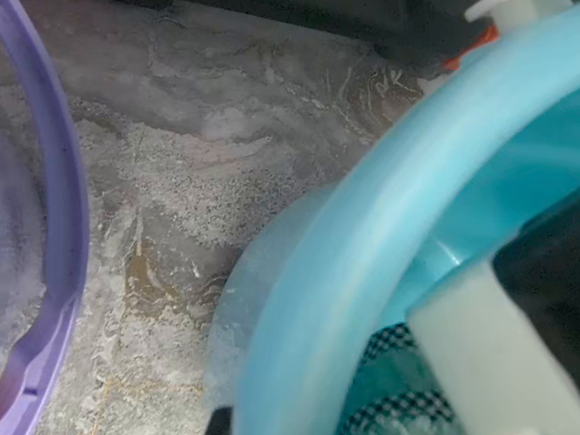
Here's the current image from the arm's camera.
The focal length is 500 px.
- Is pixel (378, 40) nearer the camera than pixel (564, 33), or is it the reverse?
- pixel (564, 33)
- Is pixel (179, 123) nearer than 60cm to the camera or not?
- yes
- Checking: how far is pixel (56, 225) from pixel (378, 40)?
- about 17cm
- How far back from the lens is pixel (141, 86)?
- about 25cm
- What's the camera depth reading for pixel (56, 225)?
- about 15cm
